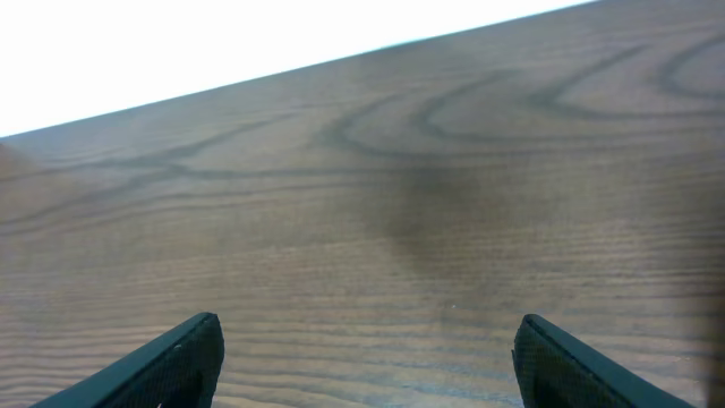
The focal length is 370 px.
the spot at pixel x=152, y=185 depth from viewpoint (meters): 0.41
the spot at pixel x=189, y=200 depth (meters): 0.39
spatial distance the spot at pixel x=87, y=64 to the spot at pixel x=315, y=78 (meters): 0.25
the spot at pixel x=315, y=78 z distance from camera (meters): 0.40
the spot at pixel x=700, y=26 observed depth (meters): 0.31
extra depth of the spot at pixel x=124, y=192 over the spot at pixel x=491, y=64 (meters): 0.06
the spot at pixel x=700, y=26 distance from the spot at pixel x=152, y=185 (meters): 0.55
